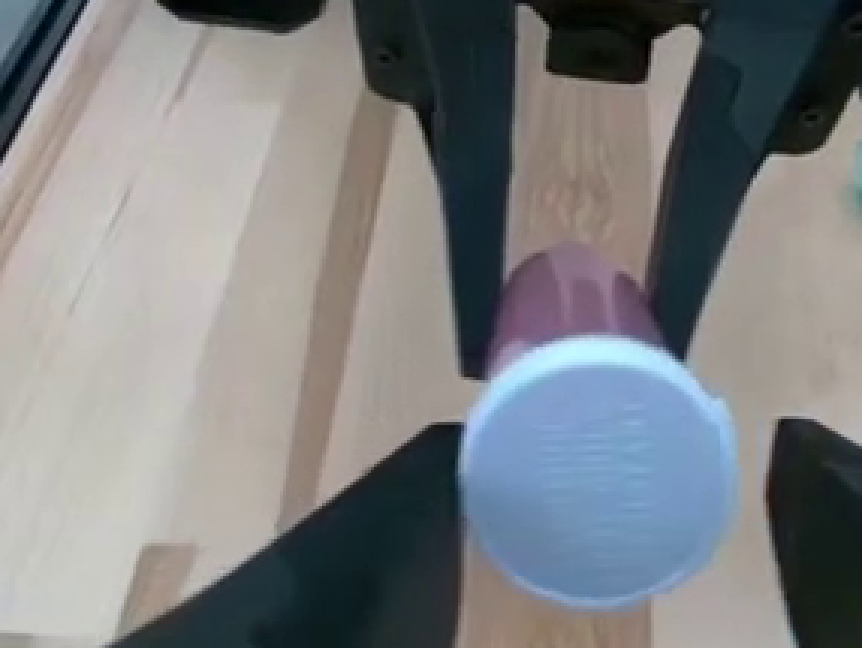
Estimate depth: the white cap seen at (598, 438).

90 mm

What's the actual width across the white cap seen at (598, 438)?

25 mm

